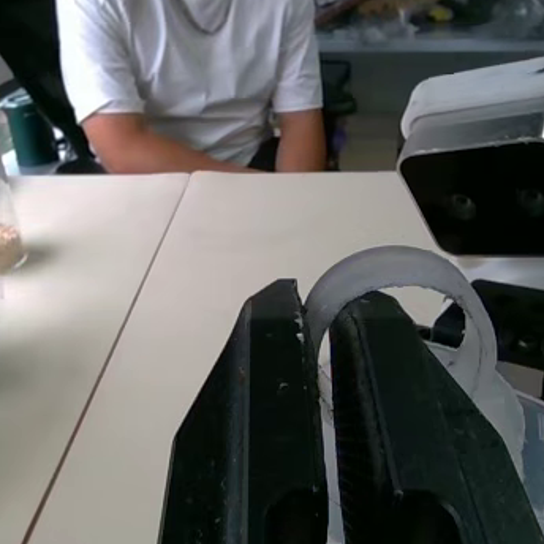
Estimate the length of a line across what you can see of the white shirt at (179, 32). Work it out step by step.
True span ≈ 43.3 cm
Edge pixels: (58, 2), (318, 67)
Span in the image = √((318 − 58)² + (67 − 2)²) = 268 px
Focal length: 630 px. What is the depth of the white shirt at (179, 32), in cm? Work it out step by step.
Depth = focal length × true span ÷ span in the image = 630 × 43.3 ÷ 268 = 101.8 cm
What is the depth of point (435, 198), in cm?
15.6
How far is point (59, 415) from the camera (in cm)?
40.5
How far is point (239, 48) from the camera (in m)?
1.009
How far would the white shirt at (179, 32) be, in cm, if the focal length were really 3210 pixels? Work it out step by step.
Depth = focal length × true span ÷ span in the image = 3210 × 43.3 ÷ 268 = 518.6 cm
